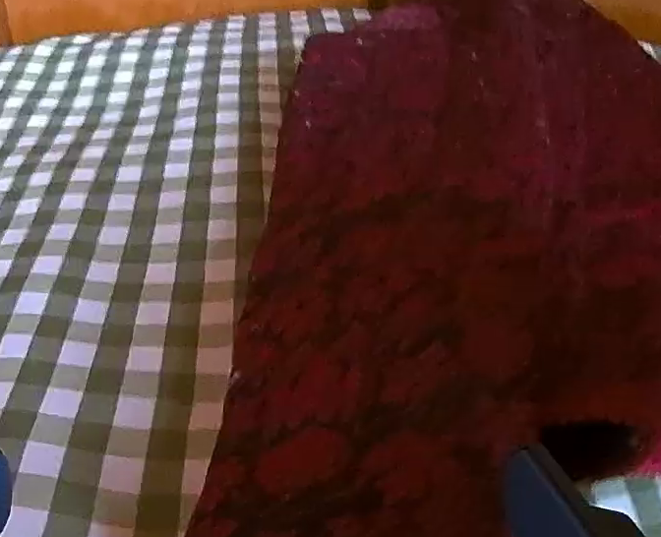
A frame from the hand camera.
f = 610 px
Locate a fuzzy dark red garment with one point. (465, 275)
